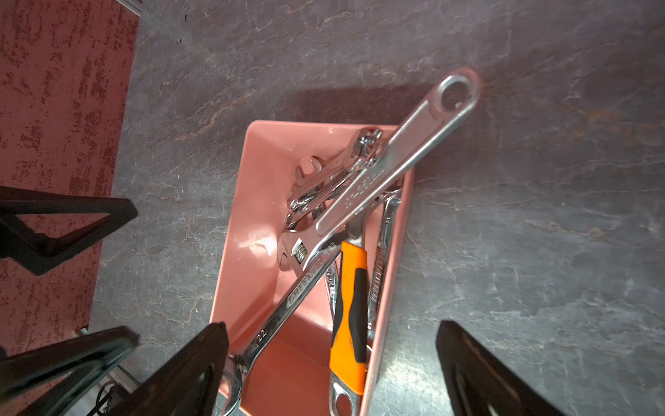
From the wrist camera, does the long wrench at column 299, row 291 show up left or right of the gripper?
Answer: left
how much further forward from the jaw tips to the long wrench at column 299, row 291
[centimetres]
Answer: about 10.2 cm
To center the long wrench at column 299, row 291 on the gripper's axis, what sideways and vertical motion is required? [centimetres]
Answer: left: 2.9 cm, down: 8.1 cm
